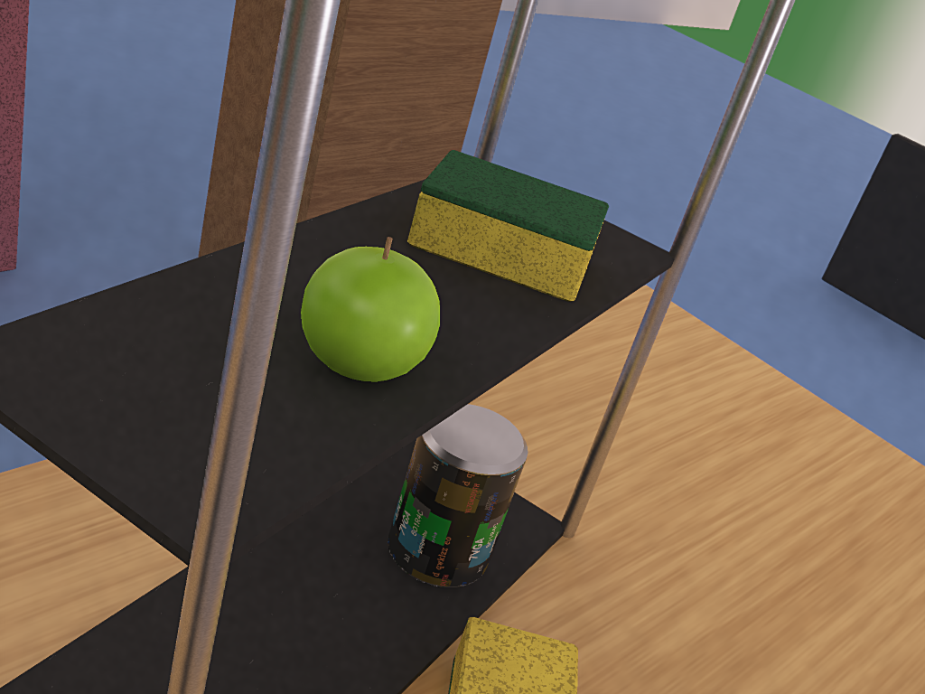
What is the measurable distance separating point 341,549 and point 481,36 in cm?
128.0

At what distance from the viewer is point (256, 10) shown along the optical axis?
175.9cm

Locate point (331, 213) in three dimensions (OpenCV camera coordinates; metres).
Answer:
(-0.078, -0.079, 0.637)

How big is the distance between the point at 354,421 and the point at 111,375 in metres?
0.10

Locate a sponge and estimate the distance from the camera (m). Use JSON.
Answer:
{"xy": [508, 224], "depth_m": 0.606}

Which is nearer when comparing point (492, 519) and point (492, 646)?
point (492, 646)

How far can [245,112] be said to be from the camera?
183.8 centimetres

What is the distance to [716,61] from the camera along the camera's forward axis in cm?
496.4

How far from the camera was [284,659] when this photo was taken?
660 mm

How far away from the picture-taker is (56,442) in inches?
16.17

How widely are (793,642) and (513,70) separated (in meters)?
0.47

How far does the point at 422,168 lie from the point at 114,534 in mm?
1286

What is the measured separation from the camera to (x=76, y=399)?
43.5 cm

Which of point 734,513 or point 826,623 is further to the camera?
point 734,513

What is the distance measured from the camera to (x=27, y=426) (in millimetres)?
414

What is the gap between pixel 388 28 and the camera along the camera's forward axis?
1.68m

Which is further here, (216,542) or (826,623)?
(826,623)

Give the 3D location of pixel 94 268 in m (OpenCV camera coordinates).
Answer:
(-0.726, -0.154, 2.123)
